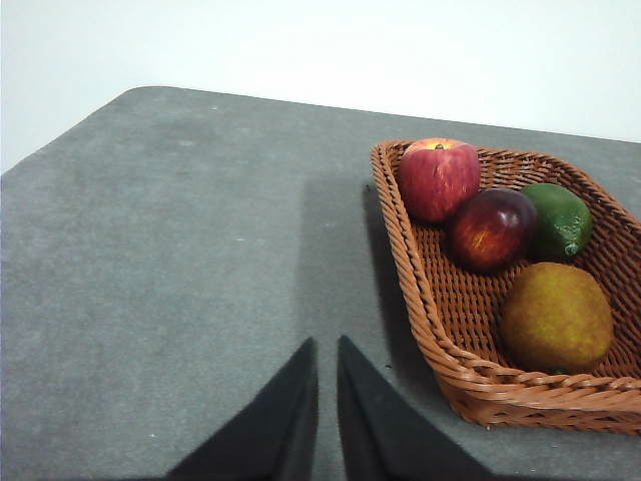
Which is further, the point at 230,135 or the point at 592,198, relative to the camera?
the point at 230,135

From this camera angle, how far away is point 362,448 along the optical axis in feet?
0.283

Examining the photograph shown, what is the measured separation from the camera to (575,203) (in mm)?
350

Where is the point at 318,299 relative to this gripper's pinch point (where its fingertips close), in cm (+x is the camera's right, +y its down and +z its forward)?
(-0.7, 1.1, 19.2)

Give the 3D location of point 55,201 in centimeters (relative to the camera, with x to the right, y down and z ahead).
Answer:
(-22.5, -3.2, 37.8)

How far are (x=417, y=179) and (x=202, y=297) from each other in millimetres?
193

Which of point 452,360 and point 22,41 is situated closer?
point 452,360

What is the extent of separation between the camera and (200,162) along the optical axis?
0.475 metres

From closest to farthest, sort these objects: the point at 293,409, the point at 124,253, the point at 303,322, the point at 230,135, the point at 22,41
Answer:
the point at 293,409
the point at 303,322
the point at 124,253
the point at 230,135
the point at 22,41

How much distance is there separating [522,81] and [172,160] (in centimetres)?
51.9

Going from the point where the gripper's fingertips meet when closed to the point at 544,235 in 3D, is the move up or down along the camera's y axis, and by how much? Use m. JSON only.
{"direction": "up", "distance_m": 0.034}

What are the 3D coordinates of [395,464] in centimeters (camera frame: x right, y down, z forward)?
(1.0, 3.4, 6.9)

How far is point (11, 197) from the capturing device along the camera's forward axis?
0.376 metres

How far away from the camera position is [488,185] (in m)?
0.442

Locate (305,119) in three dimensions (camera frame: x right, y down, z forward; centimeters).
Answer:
(-3.1, -17.0, 63.6)

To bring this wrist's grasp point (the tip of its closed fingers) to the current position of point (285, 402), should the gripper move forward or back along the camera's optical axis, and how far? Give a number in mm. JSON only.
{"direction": "back", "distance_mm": 35}

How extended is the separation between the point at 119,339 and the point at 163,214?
5.61 inches

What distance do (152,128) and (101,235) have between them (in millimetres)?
236

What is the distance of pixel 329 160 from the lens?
1.713ft

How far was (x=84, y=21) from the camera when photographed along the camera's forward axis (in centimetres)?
62.7

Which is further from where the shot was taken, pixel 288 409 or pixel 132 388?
pixel 132 388

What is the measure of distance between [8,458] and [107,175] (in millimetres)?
283

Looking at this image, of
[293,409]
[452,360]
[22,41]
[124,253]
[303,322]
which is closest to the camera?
[293,409]

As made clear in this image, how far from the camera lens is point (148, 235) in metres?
0.353

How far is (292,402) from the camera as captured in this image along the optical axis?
0.087m

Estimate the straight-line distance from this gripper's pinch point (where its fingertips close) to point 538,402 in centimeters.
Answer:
12.0

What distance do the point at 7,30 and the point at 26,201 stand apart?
0.417 m
